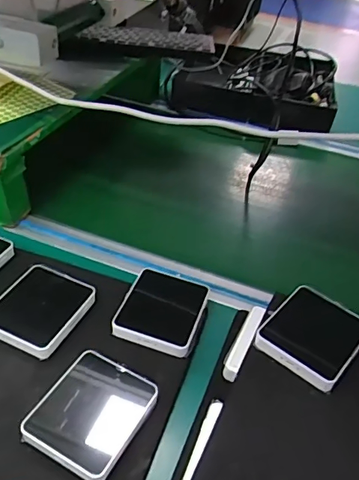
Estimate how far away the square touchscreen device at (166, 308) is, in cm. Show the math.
Edge pixels: (123, 299), (199, 324)
True size ~ 9.0 cm
Size in pixels = sqrt((199 - 123)**2 + (324 - 299)**2) = 80 px
Focal length ~ 470 px
Distance from the camera = focal length * true size / size in pixels = 470 * 9.0 / 80 = 52.9 cm
